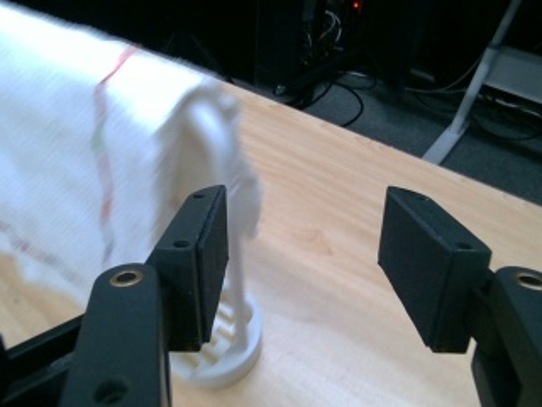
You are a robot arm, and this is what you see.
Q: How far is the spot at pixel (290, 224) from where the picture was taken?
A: 0.33 m
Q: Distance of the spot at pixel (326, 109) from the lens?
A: 1.67 m
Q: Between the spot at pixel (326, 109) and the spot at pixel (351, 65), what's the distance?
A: 0.39 m
